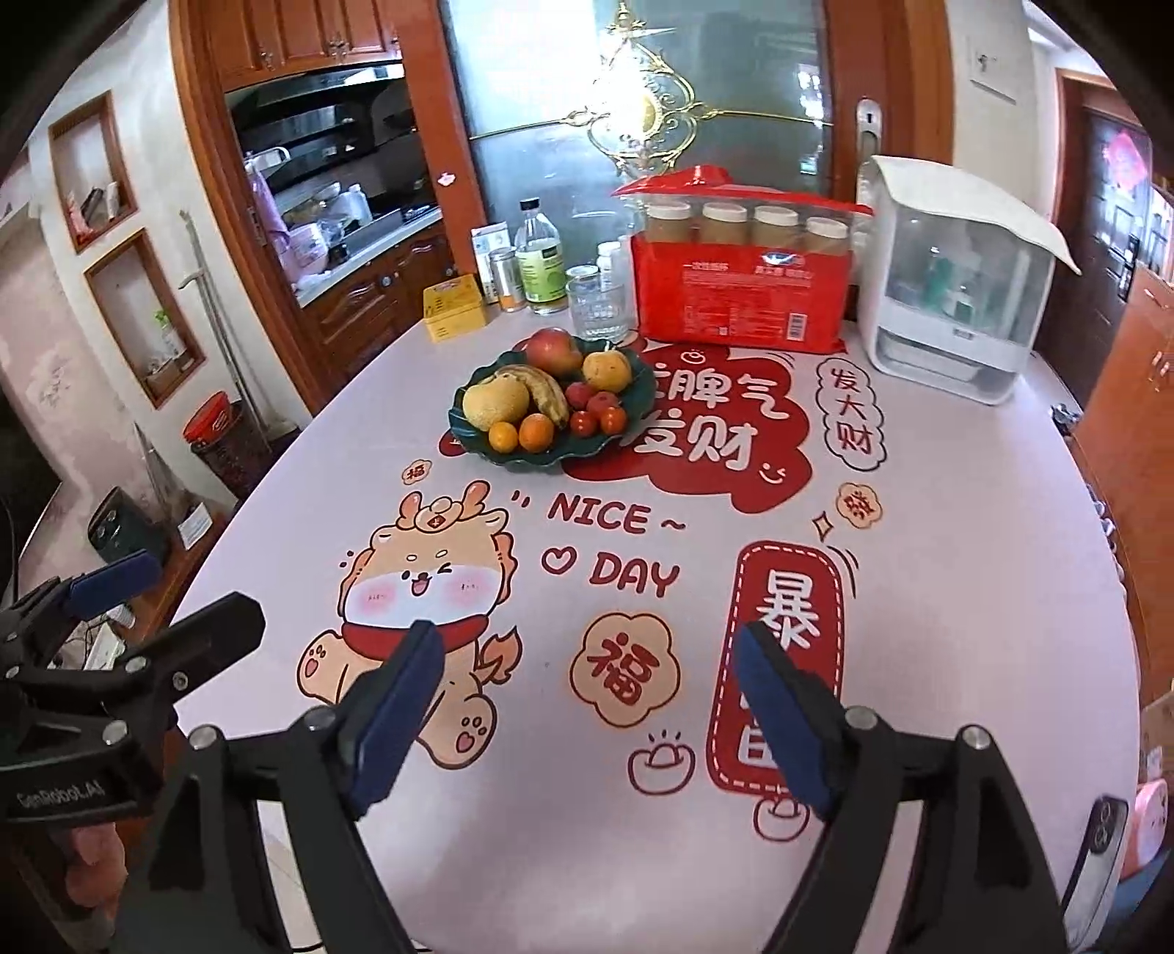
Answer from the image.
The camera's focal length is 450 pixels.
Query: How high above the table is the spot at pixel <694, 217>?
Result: It's 0.181 m up.
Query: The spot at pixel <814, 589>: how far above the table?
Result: It's 0.000 m up.
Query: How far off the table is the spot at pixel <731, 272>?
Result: Its height is 0.116 m.
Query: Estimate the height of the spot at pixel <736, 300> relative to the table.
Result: Its height is 0.076 m.
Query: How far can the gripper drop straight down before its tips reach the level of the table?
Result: I'd estimate 0.198 m.
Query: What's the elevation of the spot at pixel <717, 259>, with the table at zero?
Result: It's 0.133 m up.
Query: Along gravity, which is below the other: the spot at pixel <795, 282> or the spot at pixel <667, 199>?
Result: It's the spot at pixel <795, 282>.
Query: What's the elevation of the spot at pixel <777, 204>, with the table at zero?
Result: Its height is 0.204 m.
